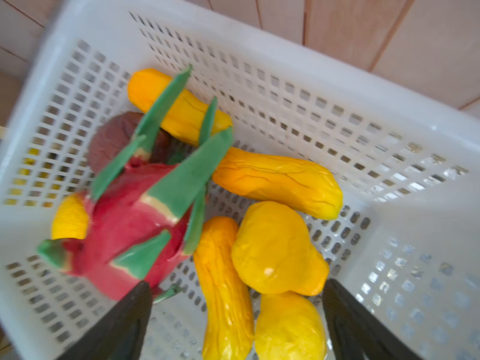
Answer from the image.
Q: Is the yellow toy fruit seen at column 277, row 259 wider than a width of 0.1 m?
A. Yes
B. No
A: B
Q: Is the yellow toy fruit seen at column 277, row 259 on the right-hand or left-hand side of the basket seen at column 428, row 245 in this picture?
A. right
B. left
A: B
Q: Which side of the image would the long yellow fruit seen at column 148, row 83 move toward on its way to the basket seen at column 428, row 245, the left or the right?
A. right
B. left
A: A
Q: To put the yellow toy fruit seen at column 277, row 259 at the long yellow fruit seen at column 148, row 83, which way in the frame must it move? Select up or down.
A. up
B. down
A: A
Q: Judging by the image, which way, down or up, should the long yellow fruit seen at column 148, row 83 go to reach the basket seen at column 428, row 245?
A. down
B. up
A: A
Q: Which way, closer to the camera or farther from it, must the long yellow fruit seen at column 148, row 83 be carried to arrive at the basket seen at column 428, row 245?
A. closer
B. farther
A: A
